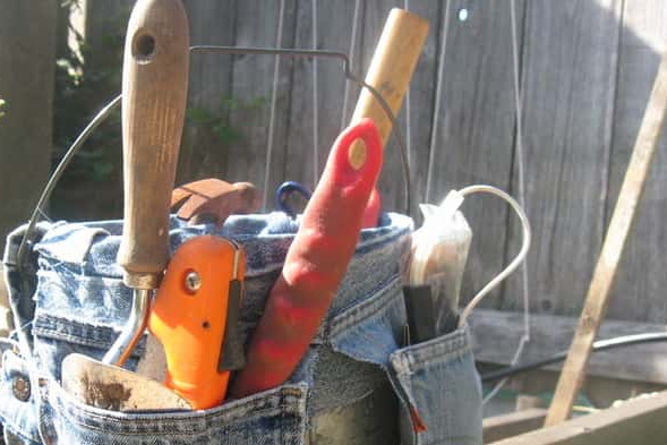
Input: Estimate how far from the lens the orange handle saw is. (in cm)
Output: 69.7 cm
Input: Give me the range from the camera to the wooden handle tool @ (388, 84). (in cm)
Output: 84.9 cm
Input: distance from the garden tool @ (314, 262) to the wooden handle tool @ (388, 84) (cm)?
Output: 18.8 cm
